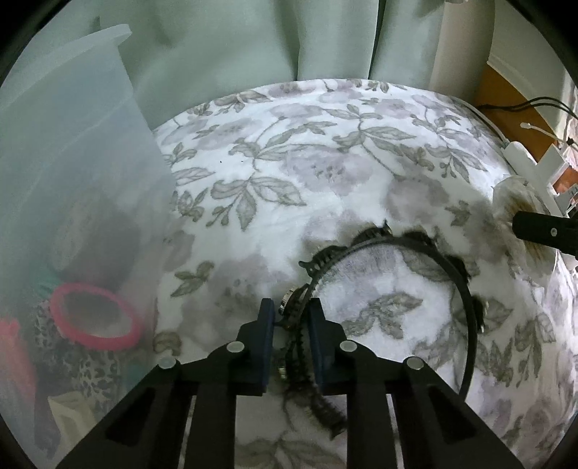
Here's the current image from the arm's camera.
[request] How much distance separates the camera from the black toothed plastic headband at pixel column 448, row 264?
A) 12 centimeters
B) 22 centimeters
[reply] A) 12 centimeters
[request] What distance is there between the black toothed plastic headband at pixel column 448, row 264 and pixel column 222, row 134?
A) 14 centimeters
B) 24 centimeters
C) 5 centimeters
D) 8 centimeters
[reply] B) 24 centimeters
[request] How far do you reckon pixel column 262, row 182 is from pixel column 186, row 66?
A) 10 centimeters
B) 29 centimeters
C) 6 centimeters
D) 17 centimeters
[reply] D) 17 centimeters
[request] How far away from the viewer does pixel column 260, row 354 sit?
A) 16 centimeters
B) 8 centimeters
[reply] B) 8 centimeters
[request] Give me the range from the camera to pixel column 222, row 134.
A) 40 centimeters
B) 75 centimeters
C) 22 centimeters
[reply] C) 22 centimeters
